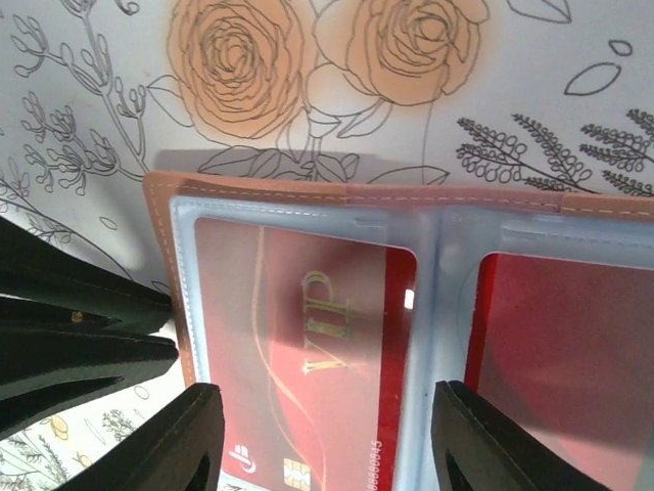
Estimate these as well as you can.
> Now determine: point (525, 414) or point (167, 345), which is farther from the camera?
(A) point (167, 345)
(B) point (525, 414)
(A) point (167, 345)
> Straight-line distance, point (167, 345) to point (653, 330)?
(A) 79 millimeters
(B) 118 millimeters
(B) 118 millimeters
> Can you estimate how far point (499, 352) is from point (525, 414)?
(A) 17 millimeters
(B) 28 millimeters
(A) 17 millimeters
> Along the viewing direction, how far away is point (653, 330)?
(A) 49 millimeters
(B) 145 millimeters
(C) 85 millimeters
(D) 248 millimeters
(C) 85 millimeters
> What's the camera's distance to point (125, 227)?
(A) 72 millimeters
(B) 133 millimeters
(B) 133 millimeters
